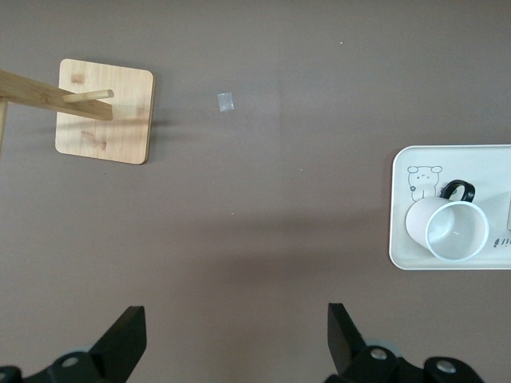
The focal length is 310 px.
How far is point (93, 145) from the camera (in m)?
0.540
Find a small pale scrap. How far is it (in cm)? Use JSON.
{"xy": [226, 104], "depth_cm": 52.9}
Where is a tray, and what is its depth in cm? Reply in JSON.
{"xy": [483, 165], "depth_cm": 52.8}
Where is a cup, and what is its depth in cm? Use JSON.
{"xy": [449, 227], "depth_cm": 54.5}
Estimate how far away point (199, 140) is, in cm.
53.8
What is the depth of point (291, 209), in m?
0.548
